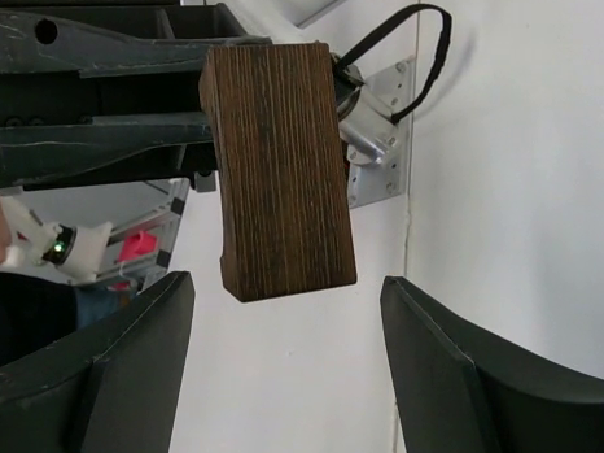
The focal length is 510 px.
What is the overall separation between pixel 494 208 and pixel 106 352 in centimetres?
45.8

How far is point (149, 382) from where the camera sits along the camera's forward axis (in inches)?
4.30

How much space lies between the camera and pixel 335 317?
22.60 inches

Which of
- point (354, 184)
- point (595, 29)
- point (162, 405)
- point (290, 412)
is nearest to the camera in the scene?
point (162, 405)

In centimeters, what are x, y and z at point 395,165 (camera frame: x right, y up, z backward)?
(11.0, 7.1, -59.8)

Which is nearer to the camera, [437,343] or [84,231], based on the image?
[437,343]

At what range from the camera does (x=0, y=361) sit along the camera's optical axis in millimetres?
933

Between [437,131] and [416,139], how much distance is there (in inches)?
1.10

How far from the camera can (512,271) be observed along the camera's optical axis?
1.481 feet

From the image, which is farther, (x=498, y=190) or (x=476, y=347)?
(x=498, y=190)

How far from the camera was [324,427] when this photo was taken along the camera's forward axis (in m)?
0.524

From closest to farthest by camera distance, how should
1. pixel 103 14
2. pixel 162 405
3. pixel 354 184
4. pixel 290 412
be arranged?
pixel 162 405 → pixel 103 14 → pixel 290 412 → pixel 354 184

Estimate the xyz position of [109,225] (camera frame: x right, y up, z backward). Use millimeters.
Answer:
(-438, 3, -1151)

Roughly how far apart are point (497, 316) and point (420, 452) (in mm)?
366

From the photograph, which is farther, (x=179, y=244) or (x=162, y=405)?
(x=179, y=244)

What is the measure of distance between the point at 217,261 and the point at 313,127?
69.8 cm

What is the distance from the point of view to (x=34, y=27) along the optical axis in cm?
16.2

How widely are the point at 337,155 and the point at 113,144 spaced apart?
0.082 m

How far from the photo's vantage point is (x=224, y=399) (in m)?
0.659

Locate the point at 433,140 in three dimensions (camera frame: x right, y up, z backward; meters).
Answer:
(0.149, 0.097, -0.579)

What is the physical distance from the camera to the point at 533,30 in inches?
21.24

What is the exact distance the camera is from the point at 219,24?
0.626 feet

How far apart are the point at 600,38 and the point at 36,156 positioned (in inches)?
19.90
